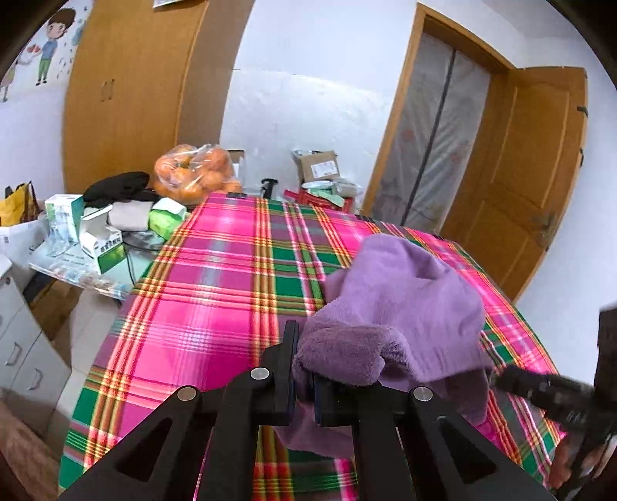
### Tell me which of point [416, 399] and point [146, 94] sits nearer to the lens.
point [416, 399]

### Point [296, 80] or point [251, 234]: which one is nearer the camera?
point [251, 234]

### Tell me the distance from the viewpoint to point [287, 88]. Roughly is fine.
approx. 42 inches

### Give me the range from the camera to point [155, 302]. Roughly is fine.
approx. 9 inches

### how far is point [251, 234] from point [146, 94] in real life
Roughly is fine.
approx. 33 inches

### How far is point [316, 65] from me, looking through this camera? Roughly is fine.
approx. 39 inches

